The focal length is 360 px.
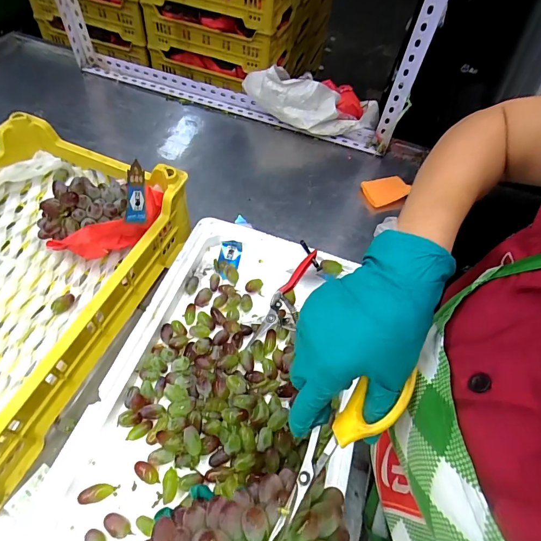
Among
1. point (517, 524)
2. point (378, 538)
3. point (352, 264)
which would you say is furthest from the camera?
point (352, 264)

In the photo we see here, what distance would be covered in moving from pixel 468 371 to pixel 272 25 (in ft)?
4.405

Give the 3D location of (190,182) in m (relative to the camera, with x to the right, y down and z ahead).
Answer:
(-0.161, -0.177, 0.712)

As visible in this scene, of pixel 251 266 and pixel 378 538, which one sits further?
pixel 251 266

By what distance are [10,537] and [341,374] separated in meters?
0.427

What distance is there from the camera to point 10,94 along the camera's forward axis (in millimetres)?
884

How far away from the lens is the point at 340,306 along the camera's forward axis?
0.233 metres

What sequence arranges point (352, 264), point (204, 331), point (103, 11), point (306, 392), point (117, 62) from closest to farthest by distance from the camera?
point (306, 392) < point (204, 331) < point (352, 264) < point (117, 62) < point (103, 11)

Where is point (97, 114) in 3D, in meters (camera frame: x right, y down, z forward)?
(-0.420, -0.377, 0.849)

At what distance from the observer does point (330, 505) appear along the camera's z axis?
0.832 feet

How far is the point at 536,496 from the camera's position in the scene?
0.541 ft

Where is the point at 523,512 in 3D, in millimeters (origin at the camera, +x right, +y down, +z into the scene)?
(113, 109, 166)

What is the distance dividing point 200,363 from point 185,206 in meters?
0.250

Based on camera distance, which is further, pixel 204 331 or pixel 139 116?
pixel 139 116

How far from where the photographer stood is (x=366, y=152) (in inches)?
32.70

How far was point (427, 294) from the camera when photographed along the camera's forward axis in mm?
217

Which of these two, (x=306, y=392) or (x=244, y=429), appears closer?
(x=306, y=392)

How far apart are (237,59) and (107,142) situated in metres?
0.848

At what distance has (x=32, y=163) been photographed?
58.0cm

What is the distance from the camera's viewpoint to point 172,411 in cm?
42.5

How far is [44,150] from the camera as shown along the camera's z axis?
593 mm

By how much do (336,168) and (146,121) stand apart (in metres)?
0.453

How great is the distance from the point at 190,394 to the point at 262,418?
0.325 ft
